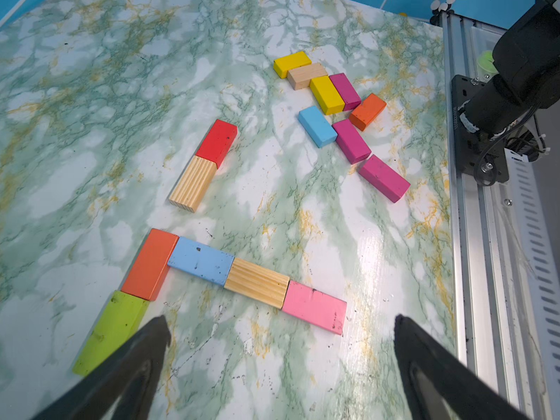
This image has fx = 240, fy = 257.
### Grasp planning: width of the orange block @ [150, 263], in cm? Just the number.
3.4

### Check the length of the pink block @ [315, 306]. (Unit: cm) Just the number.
6.0

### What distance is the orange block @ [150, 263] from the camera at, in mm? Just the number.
229

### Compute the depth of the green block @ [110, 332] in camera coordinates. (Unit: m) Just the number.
0.202

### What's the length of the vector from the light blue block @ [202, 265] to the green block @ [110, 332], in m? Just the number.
0.088

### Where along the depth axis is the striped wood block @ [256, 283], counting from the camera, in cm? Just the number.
23.3

